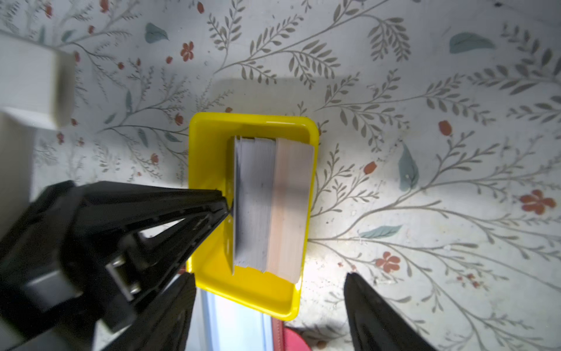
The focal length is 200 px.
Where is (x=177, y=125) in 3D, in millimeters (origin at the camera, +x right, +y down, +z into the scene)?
(-96, -45, 200)

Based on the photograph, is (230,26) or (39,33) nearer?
(230,26)

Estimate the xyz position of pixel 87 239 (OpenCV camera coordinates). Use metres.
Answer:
(-0.084, 0.029, 0.089)

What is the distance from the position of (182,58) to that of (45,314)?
0.192 m

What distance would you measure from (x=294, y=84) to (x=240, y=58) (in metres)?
0.054

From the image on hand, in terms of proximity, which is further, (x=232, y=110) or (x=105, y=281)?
(x=232, y=110)

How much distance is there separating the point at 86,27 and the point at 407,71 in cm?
33.6

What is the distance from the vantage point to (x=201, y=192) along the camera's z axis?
13.8 cm

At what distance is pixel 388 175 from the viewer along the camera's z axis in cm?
14.2

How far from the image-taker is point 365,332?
8.0 centimetres

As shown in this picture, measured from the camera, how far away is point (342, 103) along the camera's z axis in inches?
5.80

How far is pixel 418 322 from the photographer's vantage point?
146mm

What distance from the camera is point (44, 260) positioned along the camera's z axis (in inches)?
2.87

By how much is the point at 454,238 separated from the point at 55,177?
46.6 cm

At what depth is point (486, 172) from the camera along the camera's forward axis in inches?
4.87

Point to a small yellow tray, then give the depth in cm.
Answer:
(209, 134), 14.9 cm

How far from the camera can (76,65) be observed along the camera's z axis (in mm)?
242

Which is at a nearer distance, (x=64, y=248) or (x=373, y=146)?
(x=64, y=248)
